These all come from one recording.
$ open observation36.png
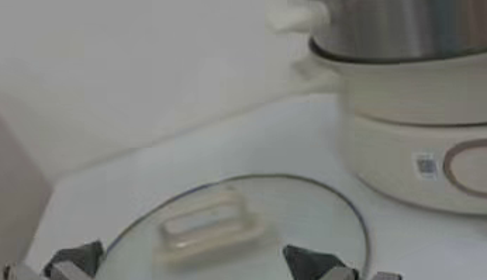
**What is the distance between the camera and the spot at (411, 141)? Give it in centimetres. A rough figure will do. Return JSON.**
{"result_cm": 40}

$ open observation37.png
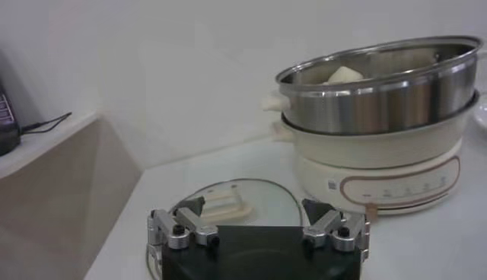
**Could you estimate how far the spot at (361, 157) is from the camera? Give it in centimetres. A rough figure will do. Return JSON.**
{"result_cm": 35}

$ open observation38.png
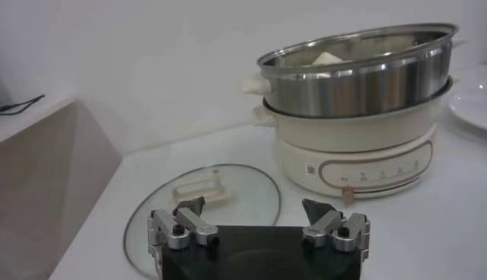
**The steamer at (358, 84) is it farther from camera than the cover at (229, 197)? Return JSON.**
{"result": false}

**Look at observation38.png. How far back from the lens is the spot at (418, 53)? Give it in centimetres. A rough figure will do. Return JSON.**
{"result_cm": 29}

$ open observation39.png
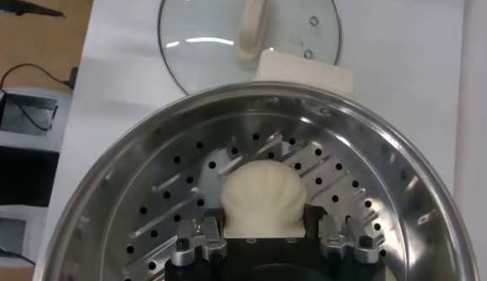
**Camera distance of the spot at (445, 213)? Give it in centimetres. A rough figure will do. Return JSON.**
{"result_cm": 19}

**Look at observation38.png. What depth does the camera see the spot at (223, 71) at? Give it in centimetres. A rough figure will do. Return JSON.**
{"result_cm": 70}

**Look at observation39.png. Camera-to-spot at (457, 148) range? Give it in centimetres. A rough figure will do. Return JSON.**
{"result_cm": 42}

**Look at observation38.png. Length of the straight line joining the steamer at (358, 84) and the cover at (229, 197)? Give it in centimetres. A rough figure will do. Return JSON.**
{"result_cm": 29}

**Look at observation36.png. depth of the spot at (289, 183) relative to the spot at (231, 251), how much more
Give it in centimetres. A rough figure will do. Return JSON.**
{"result_cm": 8}

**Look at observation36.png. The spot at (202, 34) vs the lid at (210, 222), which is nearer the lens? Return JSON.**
{"result": "lid at (210, 222)"}

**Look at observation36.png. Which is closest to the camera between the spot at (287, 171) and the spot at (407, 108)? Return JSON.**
{"result": "spot at (407, 108)"}

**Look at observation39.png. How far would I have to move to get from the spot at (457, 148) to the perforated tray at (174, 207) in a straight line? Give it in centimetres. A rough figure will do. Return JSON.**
{"result_cm": 44}

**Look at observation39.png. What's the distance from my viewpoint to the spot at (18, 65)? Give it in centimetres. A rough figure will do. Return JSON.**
{"result_cm": 116}

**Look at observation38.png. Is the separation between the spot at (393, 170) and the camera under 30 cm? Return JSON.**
{"result": false}

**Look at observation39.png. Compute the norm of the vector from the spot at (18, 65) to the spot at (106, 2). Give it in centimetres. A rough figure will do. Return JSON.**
{"result_cm": 102}

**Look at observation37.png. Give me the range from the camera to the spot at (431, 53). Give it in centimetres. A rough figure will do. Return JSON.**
{"result_cm": 44}

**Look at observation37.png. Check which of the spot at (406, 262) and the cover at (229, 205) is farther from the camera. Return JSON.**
{"result": "cover at (229, 205)"}

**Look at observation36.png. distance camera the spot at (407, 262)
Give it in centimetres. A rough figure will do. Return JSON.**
{"result_cm": 39}

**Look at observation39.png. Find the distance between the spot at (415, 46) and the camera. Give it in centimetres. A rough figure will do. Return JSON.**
{"result_cm": 44}

